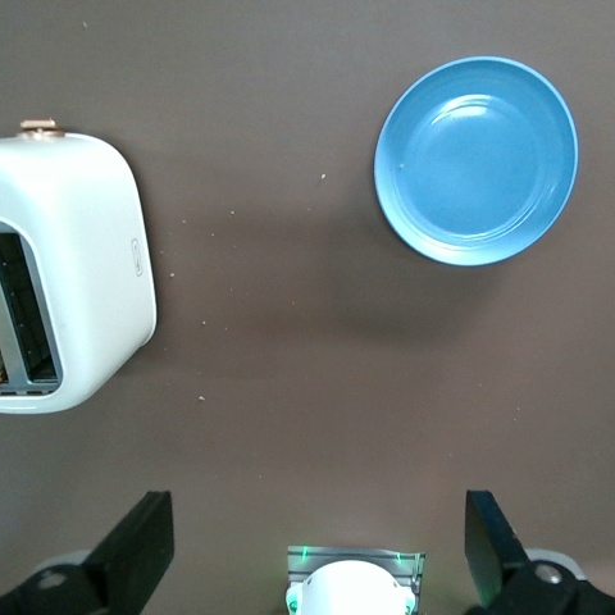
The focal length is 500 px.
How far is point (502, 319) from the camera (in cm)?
57.1
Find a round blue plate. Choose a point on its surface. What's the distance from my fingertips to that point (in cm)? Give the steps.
Where the fingertips would meet: at (321, 500), depth ≈ 16.4 cm
Round blue plate: at (478, 153), depth ≈ 49.7 cm
Forward = object depth − fingertip depth = 49.7 − 16.4 = 33.3 cm
Right of the fingertips ≈ 13.6 cm
Down from the fingertips ≈ -22.3 cm
Total distance = √(forward² + right² + down²) = √(33.3² + 13.6² + (-22.3)²) = 42.3 cm
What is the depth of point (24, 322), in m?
0.409
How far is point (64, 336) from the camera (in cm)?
39.7
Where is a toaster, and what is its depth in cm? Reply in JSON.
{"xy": [42, 204], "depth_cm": 36.4}
